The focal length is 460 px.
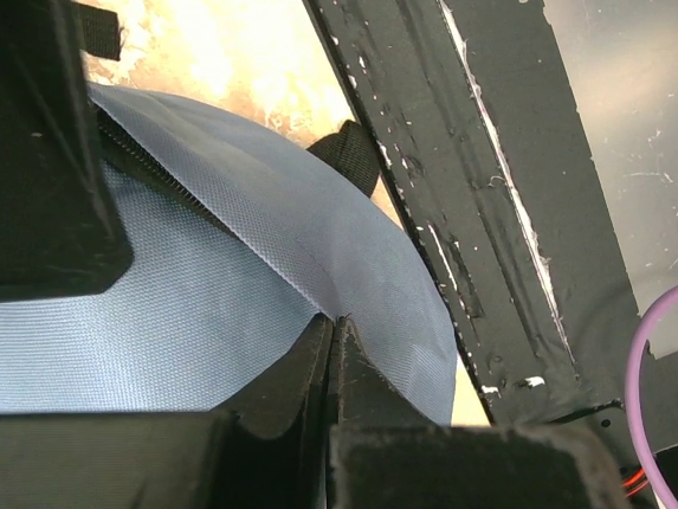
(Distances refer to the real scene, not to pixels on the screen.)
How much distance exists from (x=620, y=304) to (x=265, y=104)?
24.7 centimetres

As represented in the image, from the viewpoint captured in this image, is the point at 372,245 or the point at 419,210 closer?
the point at 372,245

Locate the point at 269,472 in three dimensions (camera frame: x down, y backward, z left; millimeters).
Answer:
(23, -48, 7)

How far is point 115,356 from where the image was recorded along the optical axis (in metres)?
0.15

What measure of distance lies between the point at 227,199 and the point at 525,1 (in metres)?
0.20

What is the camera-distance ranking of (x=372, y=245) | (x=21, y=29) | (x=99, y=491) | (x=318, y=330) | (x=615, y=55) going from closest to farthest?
(x=99, y=491) < (x=21, y=29) < (x=318, y=330) < (x=372, y=245) < (x=615, y=55)

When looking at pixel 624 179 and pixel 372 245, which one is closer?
pixel 372 245

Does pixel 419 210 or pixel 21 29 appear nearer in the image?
pixel 21 29

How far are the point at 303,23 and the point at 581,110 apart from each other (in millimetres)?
163

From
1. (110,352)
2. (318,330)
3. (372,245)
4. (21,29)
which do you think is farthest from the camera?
(372,245)

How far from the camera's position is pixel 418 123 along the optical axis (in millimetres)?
261

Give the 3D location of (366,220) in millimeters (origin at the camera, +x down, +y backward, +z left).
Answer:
(-16, -224, -13)

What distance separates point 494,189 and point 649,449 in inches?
7.33

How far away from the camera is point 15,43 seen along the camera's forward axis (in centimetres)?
7.0

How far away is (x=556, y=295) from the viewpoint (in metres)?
0.28

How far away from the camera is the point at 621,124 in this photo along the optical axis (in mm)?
250

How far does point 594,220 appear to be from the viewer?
264 mm

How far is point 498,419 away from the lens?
0.31 meters

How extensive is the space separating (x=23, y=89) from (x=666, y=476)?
398mm

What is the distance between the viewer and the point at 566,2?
0.775 feet

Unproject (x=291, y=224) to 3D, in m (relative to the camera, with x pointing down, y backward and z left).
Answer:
(-0.011, -0.165, 0.017)

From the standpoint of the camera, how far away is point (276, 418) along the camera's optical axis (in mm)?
71

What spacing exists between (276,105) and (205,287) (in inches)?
5.94
